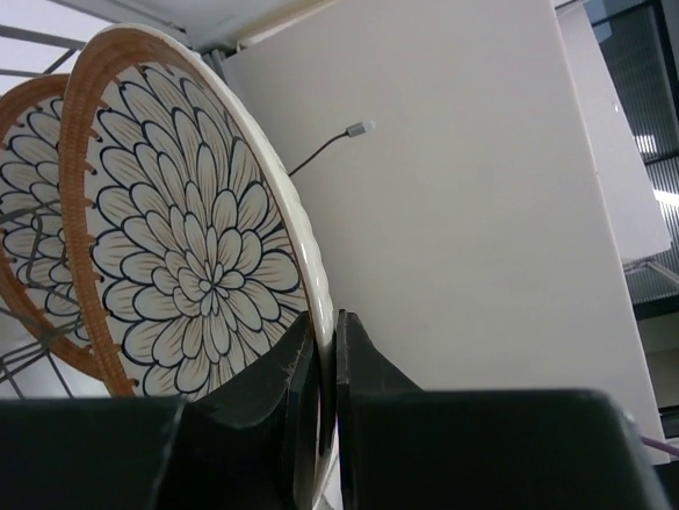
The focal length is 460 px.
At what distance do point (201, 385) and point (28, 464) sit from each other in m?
0.174

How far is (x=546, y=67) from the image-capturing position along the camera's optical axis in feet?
2.610

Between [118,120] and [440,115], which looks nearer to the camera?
[118,120]

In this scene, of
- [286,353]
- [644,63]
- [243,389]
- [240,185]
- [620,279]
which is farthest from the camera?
[644,63]

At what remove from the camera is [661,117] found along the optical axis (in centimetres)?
330.1

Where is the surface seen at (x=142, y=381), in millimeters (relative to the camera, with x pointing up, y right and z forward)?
(-58, -91, 209)

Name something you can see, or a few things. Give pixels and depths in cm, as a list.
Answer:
- petal plate [195, 253]: 18.9 cm

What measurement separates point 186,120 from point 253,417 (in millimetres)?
138

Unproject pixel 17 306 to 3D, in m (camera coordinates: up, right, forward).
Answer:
(-0.035, -0.217, 0.308)

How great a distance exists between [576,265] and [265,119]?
687 millimetres

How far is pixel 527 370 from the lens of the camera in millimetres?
930

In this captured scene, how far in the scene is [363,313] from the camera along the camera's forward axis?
3.258ft

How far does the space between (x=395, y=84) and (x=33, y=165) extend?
709 millimetres

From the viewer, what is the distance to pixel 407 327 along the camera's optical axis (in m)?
0.973

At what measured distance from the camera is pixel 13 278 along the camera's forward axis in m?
0.304

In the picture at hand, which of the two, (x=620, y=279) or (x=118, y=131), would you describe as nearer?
(x=118, y=131)

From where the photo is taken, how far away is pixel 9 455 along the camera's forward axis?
3.2cm

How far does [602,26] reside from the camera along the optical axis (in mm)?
3282
